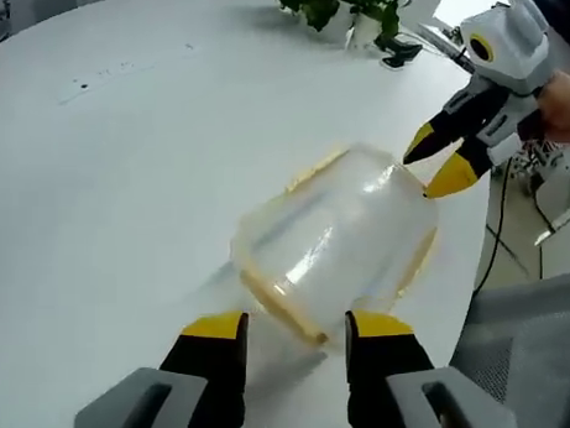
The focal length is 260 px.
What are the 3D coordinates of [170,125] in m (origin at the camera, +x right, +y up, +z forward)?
(-0.136, 0.099, 0.273)

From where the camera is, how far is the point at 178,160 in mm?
253

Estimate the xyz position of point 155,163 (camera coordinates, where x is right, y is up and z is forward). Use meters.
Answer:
(-0.134, 0.048, 0.242)

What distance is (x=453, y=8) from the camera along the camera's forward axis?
8.880 ft

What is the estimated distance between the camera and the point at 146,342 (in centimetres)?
16.1

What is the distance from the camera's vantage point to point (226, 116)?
30.4 cm

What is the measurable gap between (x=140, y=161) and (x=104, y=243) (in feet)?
0.310

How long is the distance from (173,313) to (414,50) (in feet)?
2.832

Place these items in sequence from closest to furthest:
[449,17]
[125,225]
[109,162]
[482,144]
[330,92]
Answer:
1. [482,144]
2. [125,225]
3. [109,162]
4. [330,92]
5. [449,17]

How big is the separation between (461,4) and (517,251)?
4121 mm

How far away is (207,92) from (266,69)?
0.126m

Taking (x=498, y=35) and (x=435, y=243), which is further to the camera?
(x=435, y=243)

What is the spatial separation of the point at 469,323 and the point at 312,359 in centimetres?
22.3

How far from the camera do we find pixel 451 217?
0.317 m

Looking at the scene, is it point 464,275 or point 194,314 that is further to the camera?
point 464,275

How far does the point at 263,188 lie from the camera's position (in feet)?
0.859

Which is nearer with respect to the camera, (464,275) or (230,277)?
(230,277)

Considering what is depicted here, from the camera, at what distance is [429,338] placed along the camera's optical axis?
214 millimetres

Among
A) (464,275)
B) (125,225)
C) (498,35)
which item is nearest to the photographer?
(498,35)

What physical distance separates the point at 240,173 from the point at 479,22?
267mm

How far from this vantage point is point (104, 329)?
0.154 metres

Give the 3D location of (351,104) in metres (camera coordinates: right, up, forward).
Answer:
(0.109, 0.180, 0.397)

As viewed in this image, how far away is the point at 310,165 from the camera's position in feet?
0.971
